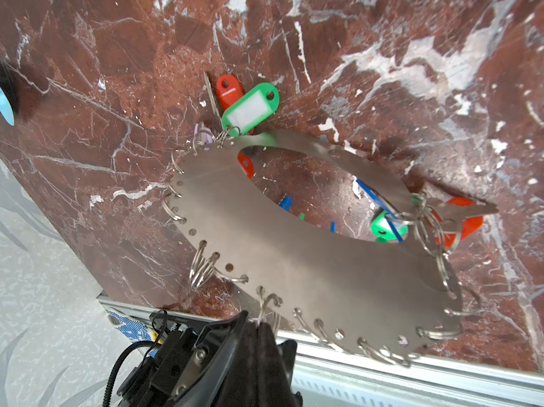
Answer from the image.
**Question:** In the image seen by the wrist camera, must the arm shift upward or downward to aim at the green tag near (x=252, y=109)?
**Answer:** up

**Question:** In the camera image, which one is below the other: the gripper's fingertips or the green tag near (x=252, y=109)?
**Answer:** the gripper's fingertips

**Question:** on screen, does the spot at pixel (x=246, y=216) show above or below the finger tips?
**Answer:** above

